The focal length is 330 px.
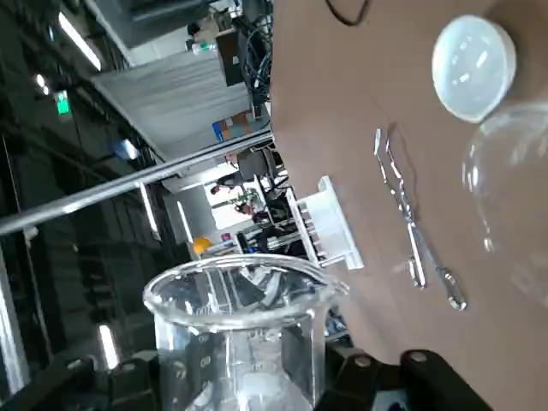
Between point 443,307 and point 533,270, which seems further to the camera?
point 443,307

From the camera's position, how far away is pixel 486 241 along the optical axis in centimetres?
30.4

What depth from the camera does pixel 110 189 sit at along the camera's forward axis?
4.133 feet

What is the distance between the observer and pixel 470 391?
92 millimetres

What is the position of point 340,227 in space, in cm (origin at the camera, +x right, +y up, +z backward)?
(14.7, -4.6, -75.0)

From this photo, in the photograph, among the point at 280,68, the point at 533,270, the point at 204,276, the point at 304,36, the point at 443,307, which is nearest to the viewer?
the point at 204,276

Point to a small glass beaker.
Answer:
(244, 335)

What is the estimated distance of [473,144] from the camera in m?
0.278

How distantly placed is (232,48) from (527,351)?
3.625 ft

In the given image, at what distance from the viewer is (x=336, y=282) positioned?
141 mm

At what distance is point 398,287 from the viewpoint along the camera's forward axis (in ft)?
1.843

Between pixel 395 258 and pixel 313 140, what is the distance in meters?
0.350

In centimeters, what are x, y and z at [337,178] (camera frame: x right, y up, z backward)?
(12.9, 5.9, -68.6)

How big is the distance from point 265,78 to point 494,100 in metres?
0.859

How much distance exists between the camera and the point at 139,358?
11.5 cm

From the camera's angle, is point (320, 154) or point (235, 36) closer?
point (320, 154)

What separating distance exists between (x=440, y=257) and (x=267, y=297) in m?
0.315

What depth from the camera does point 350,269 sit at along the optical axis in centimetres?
84.8
